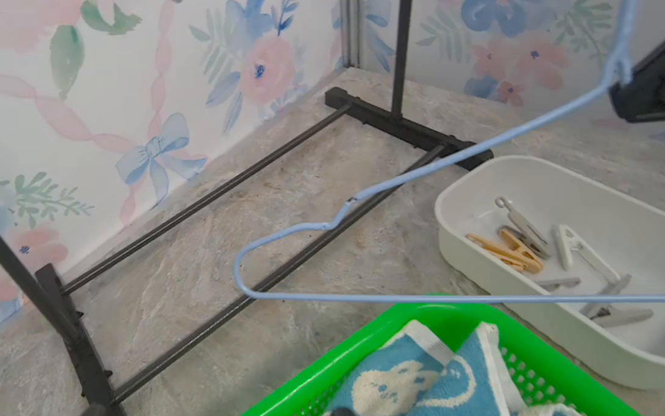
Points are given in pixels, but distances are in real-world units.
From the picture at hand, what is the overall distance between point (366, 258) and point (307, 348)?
0.453ft

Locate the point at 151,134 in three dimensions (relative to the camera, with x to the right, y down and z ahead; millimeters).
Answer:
(-289, -109, 609)

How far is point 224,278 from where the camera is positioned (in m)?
0.533

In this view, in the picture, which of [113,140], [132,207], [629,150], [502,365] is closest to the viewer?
[502,365]

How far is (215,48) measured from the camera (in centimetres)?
65.2

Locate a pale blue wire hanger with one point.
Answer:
(398,184)

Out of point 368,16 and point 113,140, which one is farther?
point 368,16

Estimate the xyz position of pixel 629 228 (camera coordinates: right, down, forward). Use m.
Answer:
(0.300, 0.018, 0.534)

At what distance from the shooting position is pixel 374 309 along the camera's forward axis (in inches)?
19.84

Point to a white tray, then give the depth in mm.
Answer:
(468, 196), 561 mm

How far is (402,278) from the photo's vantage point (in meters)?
0.534

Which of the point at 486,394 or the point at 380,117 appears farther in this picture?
the point at 380,117

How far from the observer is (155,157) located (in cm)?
62.9

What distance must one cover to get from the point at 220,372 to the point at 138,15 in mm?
455

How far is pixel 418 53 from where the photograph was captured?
2.901ft

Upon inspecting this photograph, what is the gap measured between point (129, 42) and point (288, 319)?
0.413 meters

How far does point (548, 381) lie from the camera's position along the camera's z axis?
1.192ft

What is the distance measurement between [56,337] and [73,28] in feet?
1.233

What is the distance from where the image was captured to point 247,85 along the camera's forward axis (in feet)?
2.426
